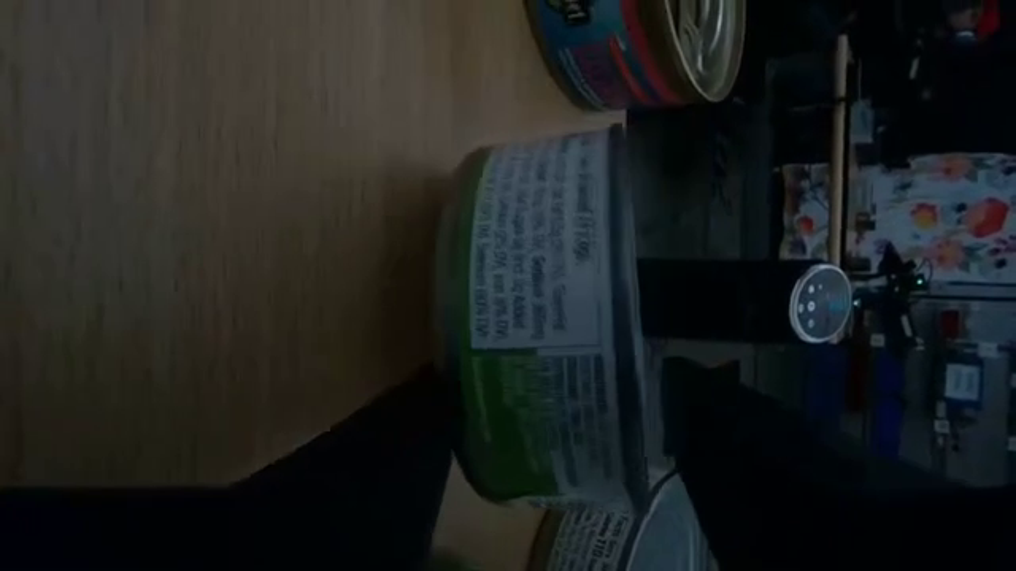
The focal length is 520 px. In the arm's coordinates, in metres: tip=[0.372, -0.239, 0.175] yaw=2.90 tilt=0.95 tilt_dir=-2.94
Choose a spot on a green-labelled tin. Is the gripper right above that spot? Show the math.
Green-labelled tin: pixel (548, 324)
Going straight down, the gripper lands at: (443, 361)
Offset right in the picture ≈ -0.021 m, ignoring height (the point only appears right of the landing spot because of the viewpoint)
Offset up in the picture ≈ 0.012 m
Picture right, in the arm's axes = (cos(yaw), sin(yaw)) = (cos(2.90), sin(2.90)) = (-0.971, 0.239)
Picture up, in the arm's axes = (-sin(yaw), cos(yaw)) = (-0.239, -0.971)
Move = offset right × picture right + offset up × picture up = -0.021 × (-0.971, 0.239) + 0.012 × (-0.239, -0.971) = (0.018, -0.017) m
Target = tip + move = (0.372, -0.239) + (0.018, -0.017) = (0.390, -0.256) m
Distance to move = √(0.018² + (-0.017)²) = 0.025 m
Lined up (within 0.02 m)? 0.025 ≥ 0.02, so no
